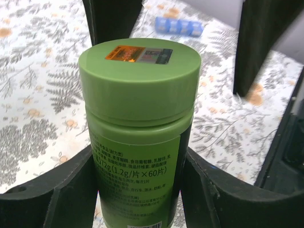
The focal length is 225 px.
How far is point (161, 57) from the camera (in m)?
0.087
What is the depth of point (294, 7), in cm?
9.9
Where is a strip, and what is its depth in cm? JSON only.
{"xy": [181, 25], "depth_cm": 53.2}
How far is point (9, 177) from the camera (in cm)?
27.3
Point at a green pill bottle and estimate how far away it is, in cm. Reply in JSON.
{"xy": [137, 130], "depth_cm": 8.1}
